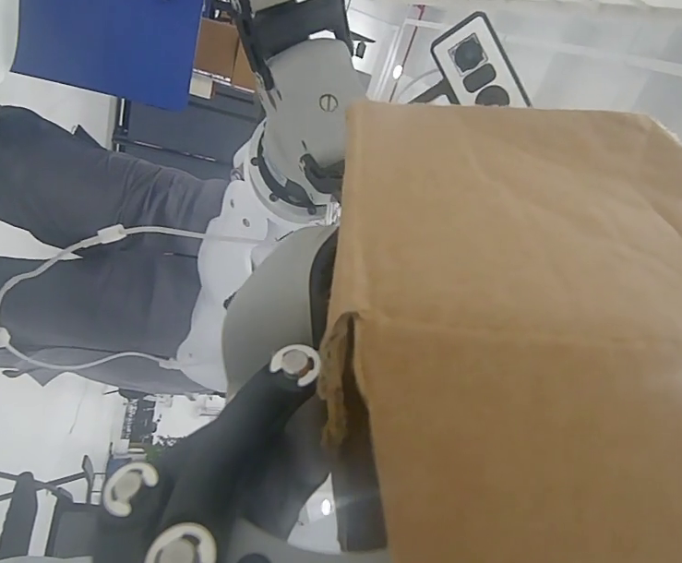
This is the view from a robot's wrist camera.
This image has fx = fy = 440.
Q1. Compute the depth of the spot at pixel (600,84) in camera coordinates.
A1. I'd estimate 202.5 in.

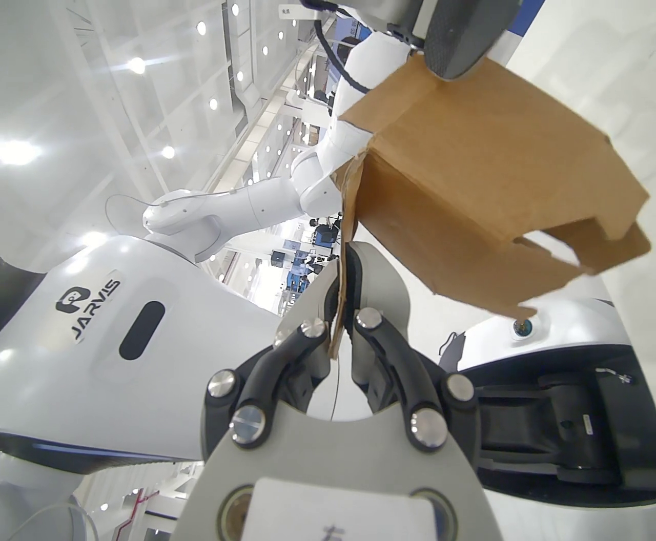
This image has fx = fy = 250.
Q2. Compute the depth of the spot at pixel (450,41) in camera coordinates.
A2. I'd estimate 4.1 in.

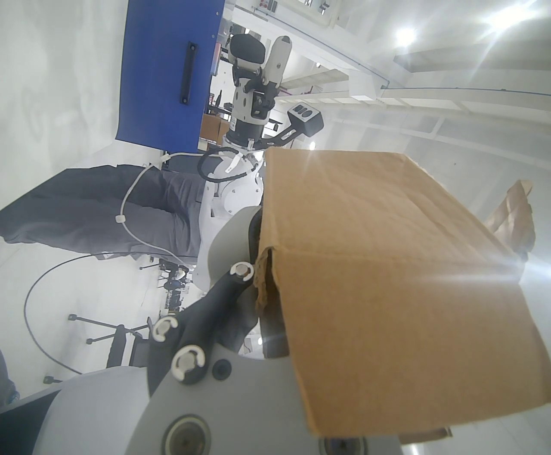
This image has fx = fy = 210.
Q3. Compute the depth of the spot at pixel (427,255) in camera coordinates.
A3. I'd estimate 2.6 in.

